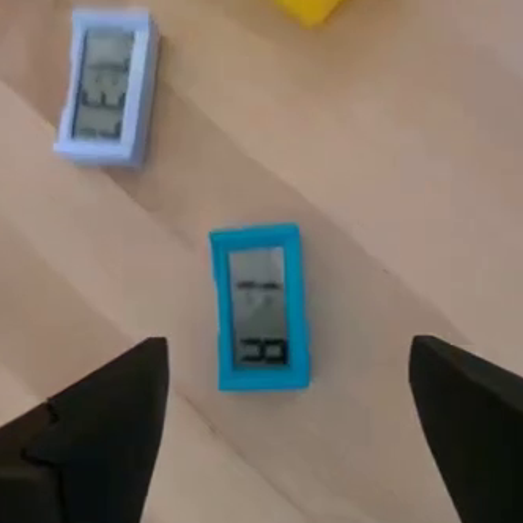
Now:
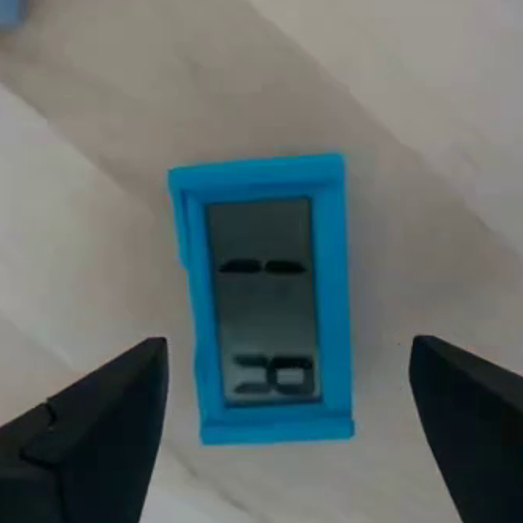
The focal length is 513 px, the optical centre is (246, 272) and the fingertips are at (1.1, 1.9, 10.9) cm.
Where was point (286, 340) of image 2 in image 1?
[270, 329]
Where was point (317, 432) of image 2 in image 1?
[286, 384]
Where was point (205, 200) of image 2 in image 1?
[227, 248]
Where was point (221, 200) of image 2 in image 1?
[235, 248]
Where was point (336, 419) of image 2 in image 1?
[298, 376]
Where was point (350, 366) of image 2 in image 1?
[306, 345]
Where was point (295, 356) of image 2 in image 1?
[275, 339]
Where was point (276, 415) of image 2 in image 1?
[263, 373]
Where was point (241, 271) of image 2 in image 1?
[246, 288]
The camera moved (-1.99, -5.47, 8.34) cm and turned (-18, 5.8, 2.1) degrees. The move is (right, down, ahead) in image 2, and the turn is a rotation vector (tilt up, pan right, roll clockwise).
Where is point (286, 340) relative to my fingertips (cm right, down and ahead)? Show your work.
Same point in image 1: (270, 329)
Lens distortion: small
With the camera's turn undone = (270, 329) rotated by (18, -5.8, -2.1) degrees = (217, 166)
Shift in y = 166 - 340 = -174 px
Pixels from centre = 166 - 272 = -106 px
Depth = (focal length × move down - pixels from centre × move ahead) / shift = (513 × (-5.47) - (-106) × 8.34) / (-174) = (-2806.11 - (-884.04)) / (-174) = -1922.07 / (-174) = 11.0 cm
Right of the camera = (x - centre x) × depth / focal length = (286 - 246) × 11.0 / 513 = 0.9 cm
Down from the camera = (y - centre y) × depth / focal length = (340 - 272) × 11.0 / 513 = 1.5 cm
From the fingertips = (right, down, depth) - fingertips = (0.9, 1.5, 11.0) - (1.1, 1.9, 10.9) = (-0.2, -0.4, 0.1) cm
Between the fingers? yes
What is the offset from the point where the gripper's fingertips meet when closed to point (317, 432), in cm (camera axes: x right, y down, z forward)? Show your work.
Same point in image 1: (286, 384)
Lens distortion: small
With the camera's turn undone = (286, 384) rotated by (18, -5.8, -2.1) degrees = (234, 220)
Shift in y = 220 - 432 = -212 px
Pixels from centre = 220 - 272 = -52 px
Depth = (focal length × move down - pixels from centre × move ahead) / shift = (513 × (-5.47) - (-52) × 8.34) / (-212) = (-2806.11 - (-433.68)) / (-212) = -2372.43 / (-212) = 11.2 cm
Right of the camera = (x - centre x) × depth / focal length = (317 - 246) × 11.2 / 513 = 1.6 cm
Down from the camera = (y - centre y) × depth / focal length = (432 - 272) × 11.2 / 513 = 3.5 cm
From the fingertips = (right, down, depth) - fingertips = (1.6, 3.5, 11.2) - (1.1, 1.9, 10.9) = (0.5, 1.6, 0.3) cm
Between the fingers? maybe
